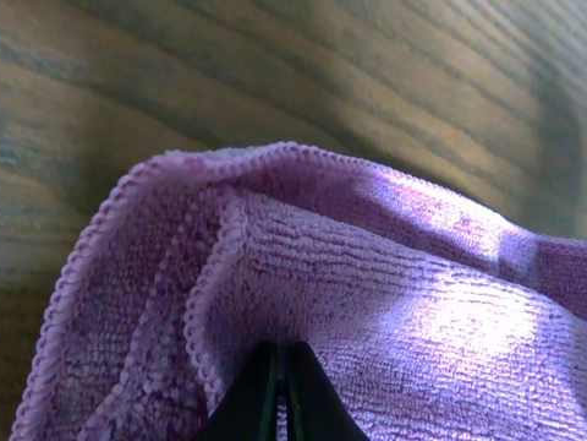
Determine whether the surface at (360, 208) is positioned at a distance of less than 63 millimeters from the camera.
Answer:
No
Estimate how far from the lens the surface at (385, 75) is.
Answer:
117 millimeters
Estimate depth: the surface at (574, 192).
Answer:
181 millimeters
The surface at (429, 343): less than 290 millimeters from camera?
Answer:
Yes
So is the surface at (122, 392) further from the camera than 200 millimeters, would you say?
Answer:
No
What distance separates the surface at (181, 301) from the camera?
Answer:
85 millimeters
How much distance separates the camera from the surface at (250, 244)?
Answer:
89 millimeters
